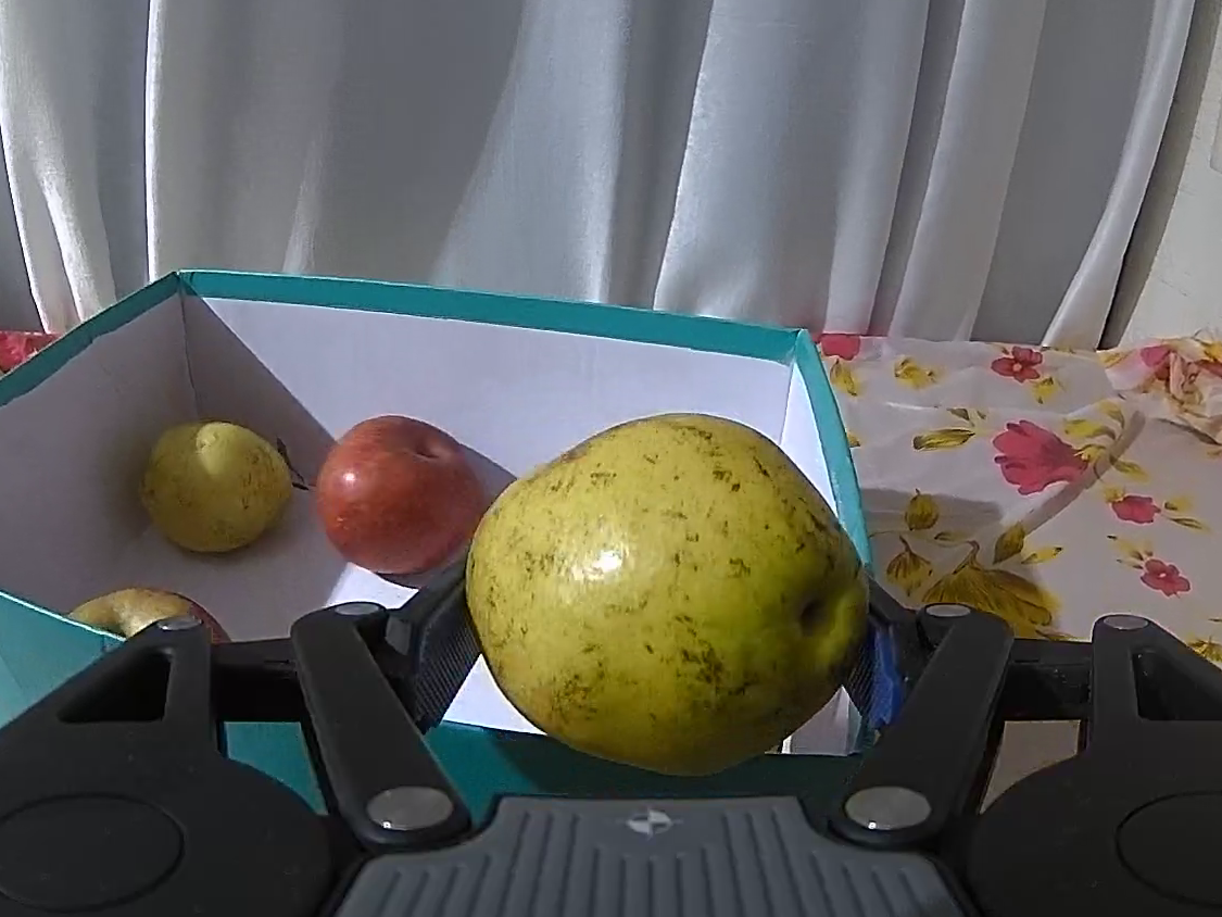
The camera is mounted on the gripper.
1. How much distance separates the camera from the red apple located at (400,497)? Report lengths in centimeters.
Its depth is about 29.9 centimeters.
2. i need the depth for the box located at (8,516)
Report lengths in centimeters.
It's about 22.6 centimeters away.
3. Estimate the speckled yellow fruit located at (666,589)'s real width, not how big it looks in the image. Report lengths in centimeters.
It measures about 5.0 centimeters.
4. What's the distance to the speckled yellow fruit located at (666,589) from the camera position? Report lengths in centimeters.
I'd say 9.4 centimeters.
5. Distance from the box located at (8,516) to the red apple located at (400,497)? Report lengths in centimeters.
Roughly 15.8 centimeters in a straight line.
